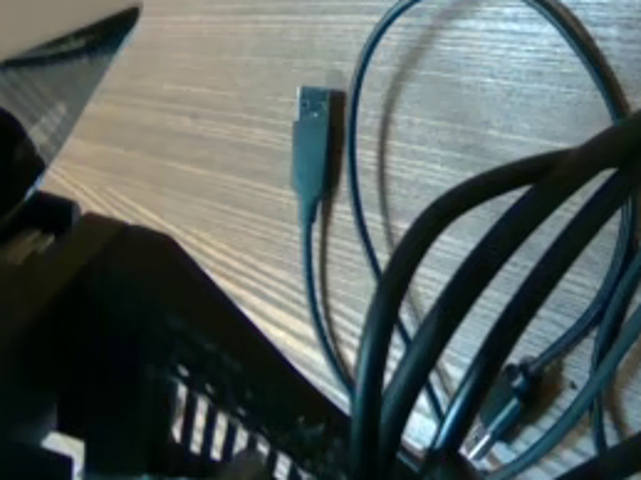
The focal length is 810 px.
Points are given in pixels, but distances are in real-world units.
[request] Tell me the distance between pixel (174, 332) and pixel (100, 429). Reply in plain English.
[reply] I get 0.030 meters.
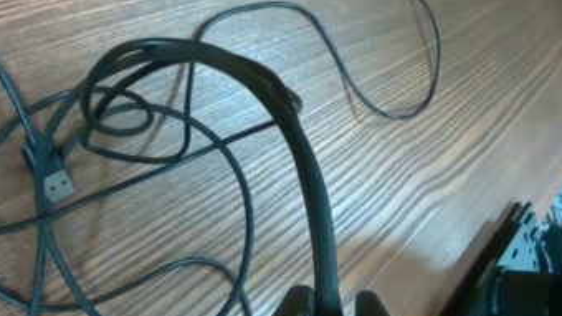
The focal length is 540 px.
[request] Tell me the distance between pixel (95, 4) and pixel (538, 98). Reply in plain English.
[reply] I get 0.607 meters.
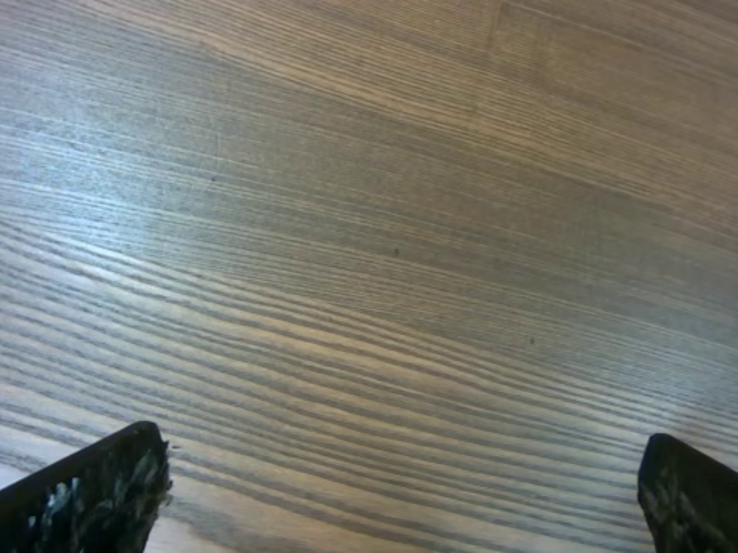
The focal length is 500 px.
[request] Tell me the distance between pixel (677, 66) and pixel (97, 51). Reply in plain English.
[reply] I get 0.368 meters.
